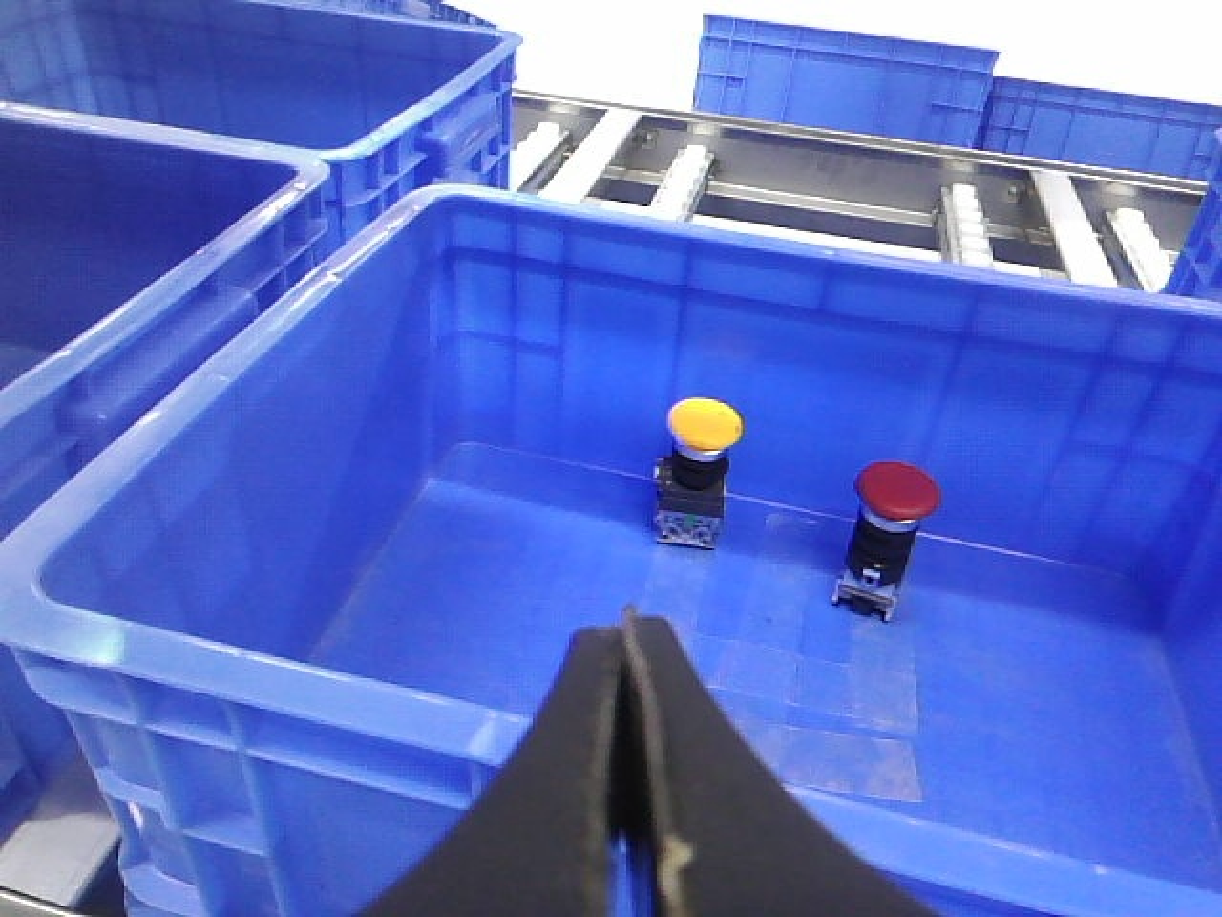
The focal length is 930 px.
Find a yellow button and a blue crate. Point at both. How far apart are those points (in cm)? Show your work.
Yellow button: pixel (707, 425), depth ≈ 45.4 cm
Blue crate: pixel (795, 75), depth ≈ 113.3 cm
Offset in the image plane ≈ 46.3 cm
Depth offset = 113.3 − 45.4 = 67.9 cm
Distance = √(offset in the image plane² + depth offset²) = √(46.3² + 67.9²) = 82.2 cm
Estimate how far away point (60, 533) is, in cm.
25.6
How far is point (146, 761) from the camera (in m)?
0.253
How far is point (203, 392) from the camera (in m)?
0.314
